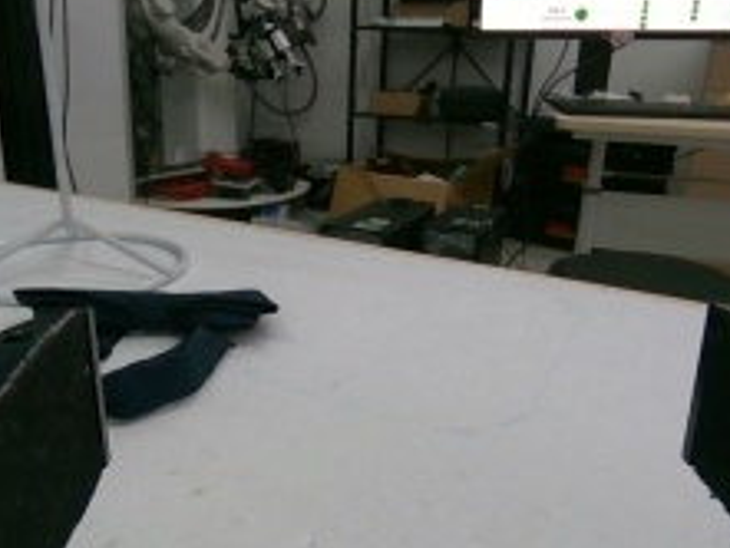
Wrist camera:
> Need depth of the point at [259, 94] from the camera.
369.0 cm from the camera.
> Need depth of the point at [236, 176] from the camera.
311.1 cm from the camera.
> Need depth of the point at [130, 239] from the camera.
48.9 cm from the camera.
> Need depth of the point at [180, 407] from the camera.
27.1 cm from the camera.
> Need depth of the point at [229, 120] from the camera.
332.6 cm from the camera.
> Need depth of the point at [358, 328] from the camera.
35.5 cm from the camera.
